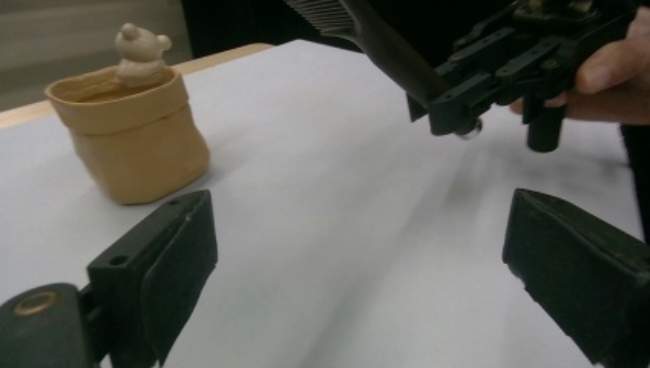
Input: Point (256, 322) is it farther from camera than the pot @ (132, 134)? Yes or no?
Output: no
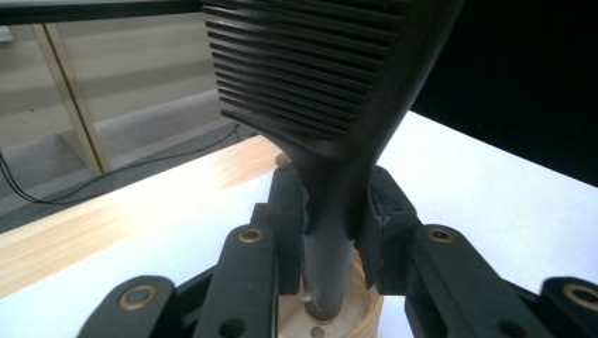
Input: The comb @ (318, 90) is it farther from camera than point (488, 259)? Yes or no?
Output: no
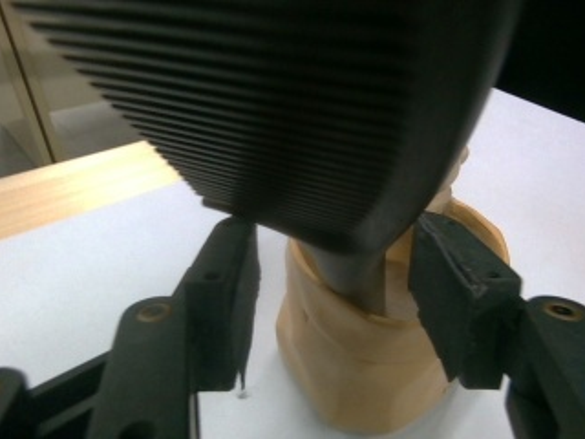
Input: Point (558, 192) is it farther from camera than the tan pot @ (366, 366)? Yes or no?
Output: yes
